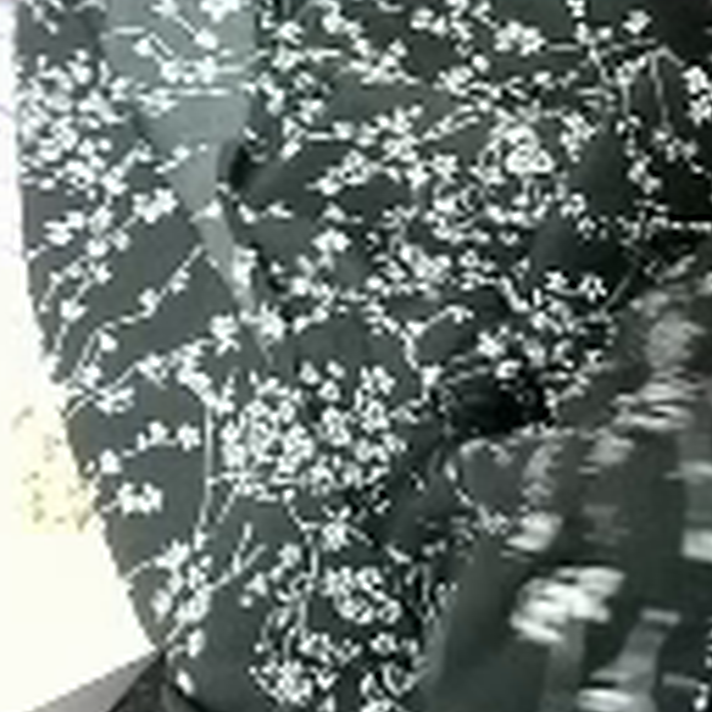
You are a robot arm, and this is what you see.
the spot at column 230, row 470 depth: 41.2 cm
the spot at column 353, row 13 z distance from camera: 46.0 cm
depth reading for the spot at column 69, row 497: 45.1 cm
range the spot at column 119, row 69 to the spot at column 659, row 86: 19.4 cm
